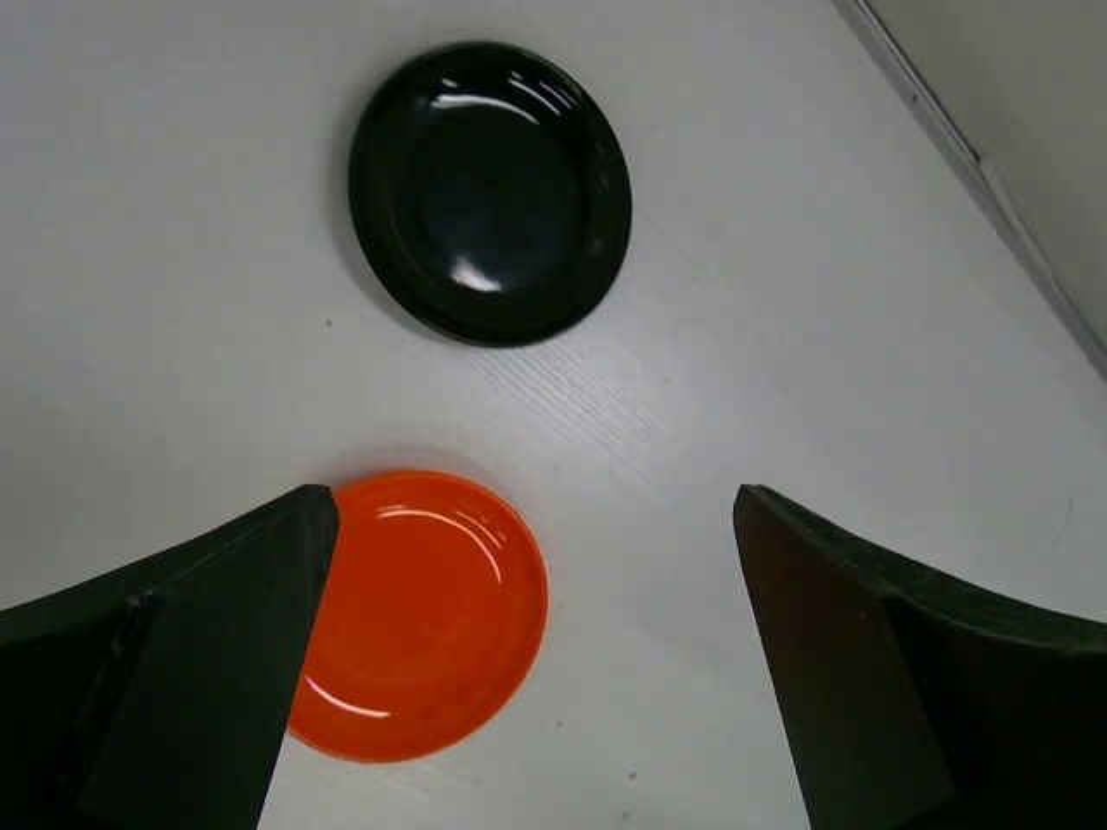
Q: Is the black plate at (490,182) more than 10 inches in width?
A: nope
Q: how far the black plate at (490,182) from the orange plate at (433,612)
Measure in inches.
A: roughly 8.9 inches
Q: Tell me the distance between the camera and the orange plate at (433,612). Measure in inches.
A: roughly 14.2 inches
